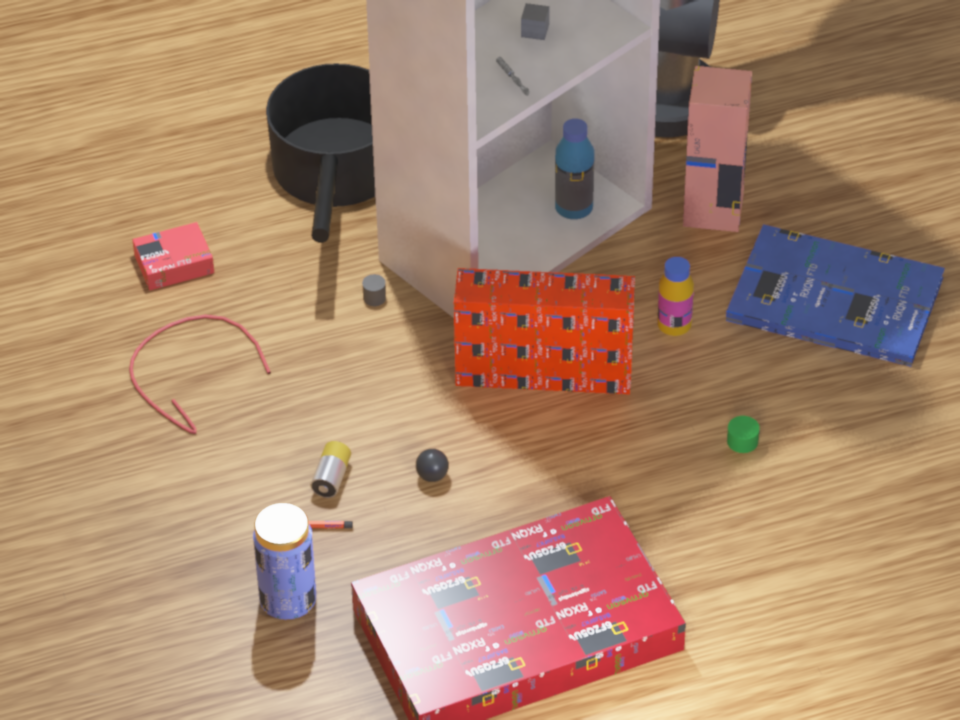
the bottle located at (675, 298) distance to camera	3.83 m
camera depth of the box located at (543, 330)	3.74 m
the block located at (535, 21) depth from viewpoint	3.77 m
